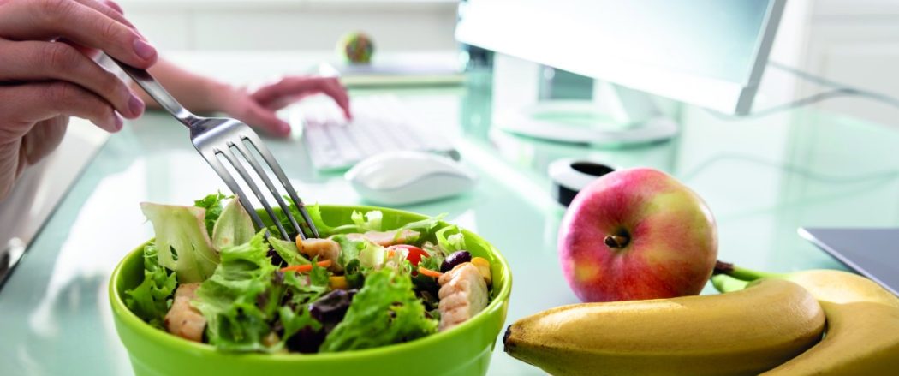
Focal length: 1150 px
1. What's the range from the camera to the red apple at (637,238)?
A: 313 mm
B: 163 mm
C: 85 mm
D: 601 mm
D
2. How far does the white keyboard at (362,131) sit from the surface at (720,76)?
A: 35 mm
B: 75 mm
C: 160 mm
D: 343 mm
D
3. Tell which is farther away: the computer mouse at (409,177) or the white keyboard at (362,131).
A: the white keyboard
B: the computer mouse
A
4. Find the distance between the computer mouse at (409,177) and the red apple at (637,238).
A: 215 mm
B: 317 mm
A
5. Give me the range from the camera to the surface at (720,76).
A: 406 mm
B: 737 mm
B
